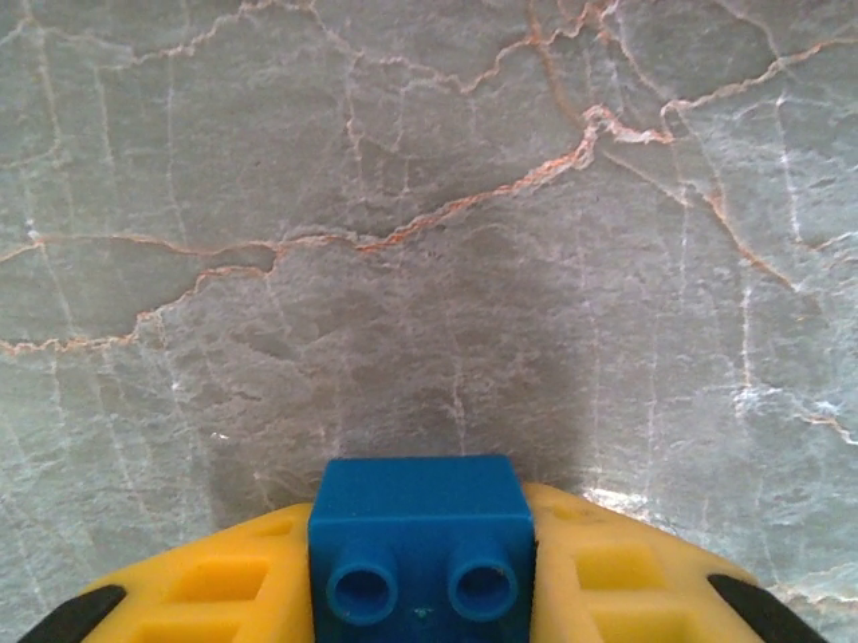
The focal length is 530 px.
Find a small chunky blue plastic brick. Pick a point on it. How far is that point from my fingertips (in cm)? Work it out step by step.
Where the fingertips would meet: at (429, 517), depth ≈ 9.4 cm
Small chunky blue plastic brick: at (424, 548), depth ≈ 7.1 cm
Forward = object depth - fingertip depth = 7.1 - 9.4 = -2.3 cm
Right of the fingertips ≈ -0.1 cm
Down from the fingertips ≈ -0.4 cm
Distance = √(forward² + right² + down²) = √((-2.3)² + (-0.1)² + (-0.4)²) = 2.3 cm
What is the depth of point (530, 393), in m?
0.09
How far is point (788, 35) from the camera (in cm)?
8.0
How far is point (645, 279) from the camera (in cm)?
8.7
